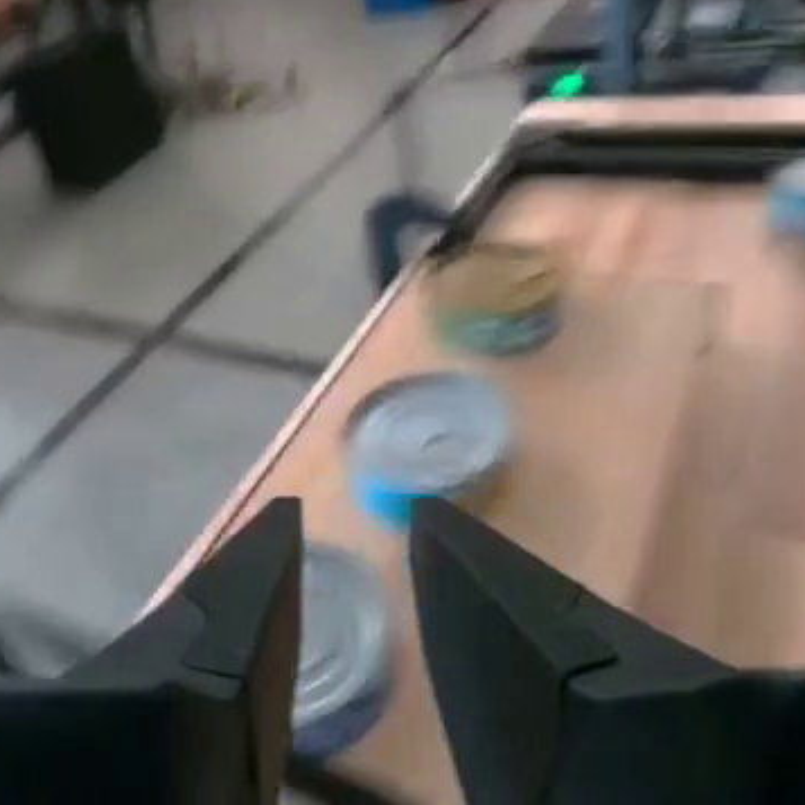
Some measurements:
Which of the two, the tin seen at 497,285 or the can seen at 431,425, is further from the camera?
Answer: The tin.
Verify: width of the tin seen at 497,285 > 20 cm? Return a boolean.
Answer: False
